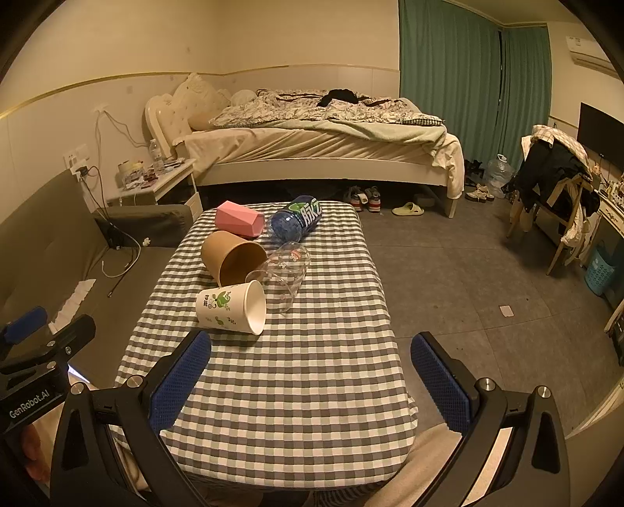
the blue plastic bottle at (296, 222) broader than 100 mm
no
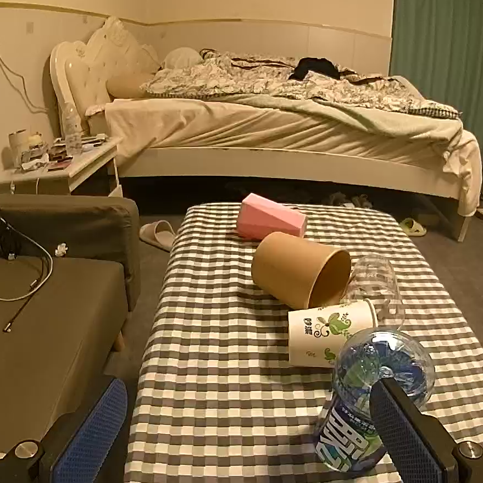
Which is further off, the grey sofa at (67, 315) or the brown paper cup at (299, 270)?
The more distant is the grey sofa.
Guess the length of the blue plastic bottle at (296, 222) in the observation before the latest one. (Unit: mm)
I'd say 120 mm.
